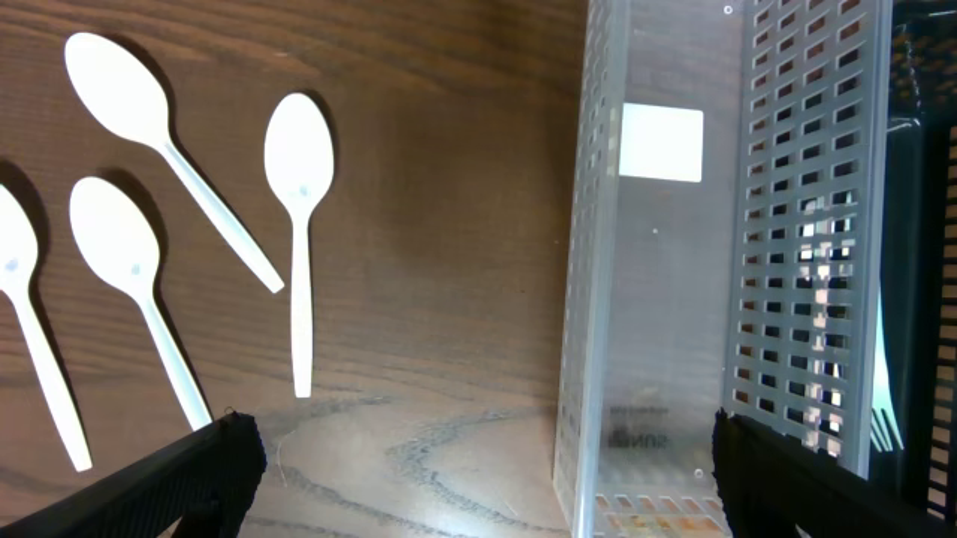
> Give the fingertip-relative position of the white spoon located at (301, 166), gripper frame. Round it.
10cm to the left, 0cm up and 20cm forward
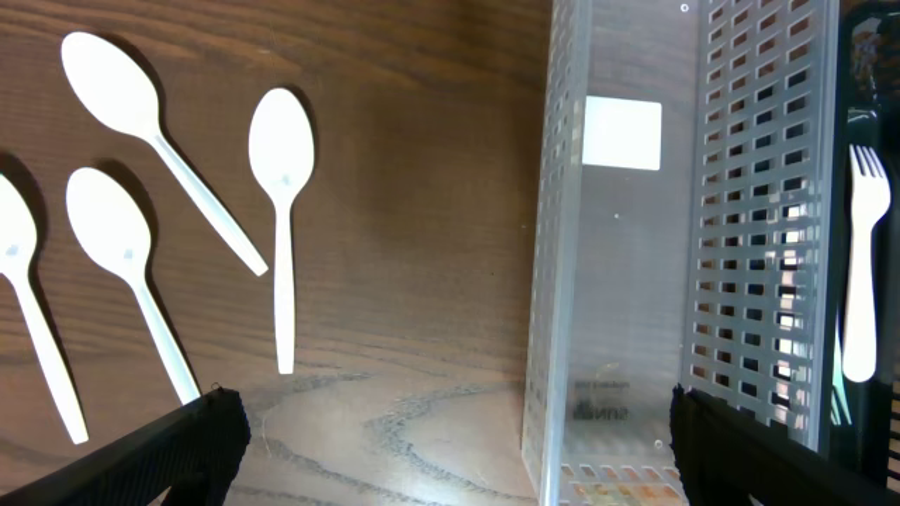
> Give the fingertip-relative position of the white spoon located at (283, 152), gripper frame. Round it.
10cm to the left, 1cm up and 20cm forward
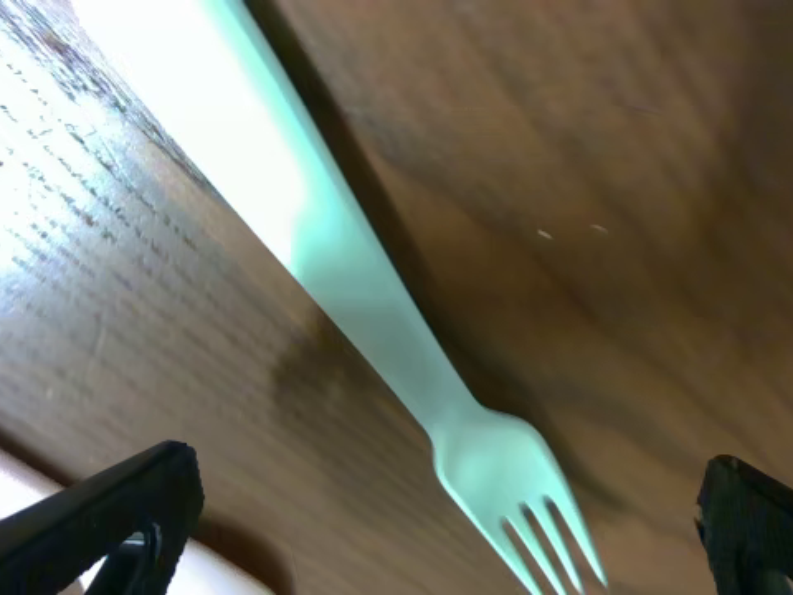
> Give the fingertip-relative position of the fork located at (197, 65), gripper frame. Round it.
4cm to the left, 7cm up and 2cm forward
